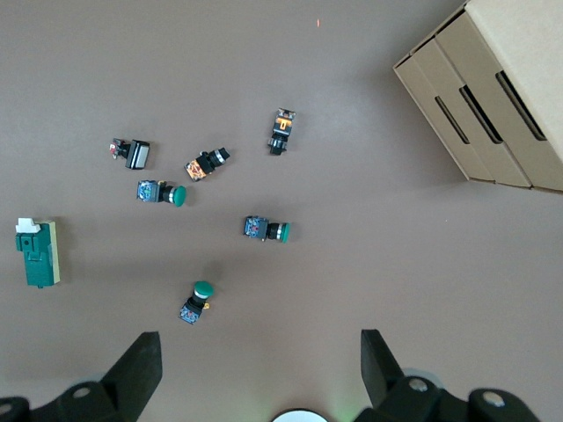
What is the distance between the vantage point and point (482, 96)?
0.405m

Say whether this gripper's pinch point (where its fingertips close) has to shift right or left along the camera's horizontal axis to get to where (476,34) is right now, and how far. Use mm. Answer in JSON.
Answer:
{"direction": "right", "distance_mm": 208}

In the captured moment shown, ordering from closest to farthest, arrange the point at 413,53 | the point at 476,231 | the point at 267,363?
the point at 413,53, the point at 476,231, the point at 267,363

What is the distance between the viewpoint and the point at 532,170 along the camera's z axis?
0.414 metres

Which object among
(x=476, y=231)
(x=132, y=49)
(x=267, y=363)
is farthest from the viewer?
(x=267, y=363)

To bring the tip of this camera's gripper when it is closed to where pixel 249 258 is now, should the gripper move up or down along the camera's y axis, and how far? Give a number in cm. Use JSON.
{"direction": "down", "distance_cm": 2.9}

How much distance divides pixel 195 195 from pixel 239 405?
1.465ft

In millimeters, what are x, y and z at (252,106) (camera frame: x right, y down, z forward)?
(-55, -186, 598)

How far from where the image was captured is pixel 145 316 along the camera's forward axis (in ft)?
2.213

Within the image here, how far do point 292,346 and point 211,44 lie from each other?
1.914 feet

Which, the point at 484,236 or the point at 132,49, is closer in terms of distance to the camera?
the point at 132,49

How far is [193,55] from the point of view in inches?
23.06

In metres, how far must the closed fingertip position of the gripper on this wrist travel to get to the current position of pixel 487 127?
0.424

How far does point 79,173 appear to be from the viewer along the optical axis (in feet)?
2.057

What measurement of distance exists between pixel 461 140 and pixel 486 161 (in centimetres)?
5.2

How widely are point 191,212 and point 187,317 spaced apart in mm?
199

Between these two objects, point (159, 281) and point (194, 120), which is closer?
point (194, 120)

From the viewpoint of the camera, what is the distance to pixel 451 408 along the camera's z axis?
0.326 ft

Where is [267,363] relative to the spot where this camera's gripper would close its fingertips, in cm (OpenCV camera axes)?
(-2.1, 24.6, 52.2)

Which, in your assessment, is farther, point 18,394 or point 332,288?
point 18,394

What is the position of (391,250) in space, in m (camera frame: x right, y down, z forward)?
(0.203, 0.071, 0.637)

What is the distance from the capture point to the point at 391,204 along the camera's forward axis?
0.622 meters

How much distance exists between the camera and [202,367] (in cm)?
69.1

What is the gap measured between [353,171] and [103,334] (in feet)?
1.937

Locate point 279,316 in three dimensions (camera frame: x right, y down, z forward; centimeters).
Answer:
(-0.8, 20.5, 66.7)

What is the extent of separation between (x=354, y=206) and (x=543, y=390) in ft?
1.776

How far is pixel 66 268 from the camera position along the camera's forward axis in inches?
26.01
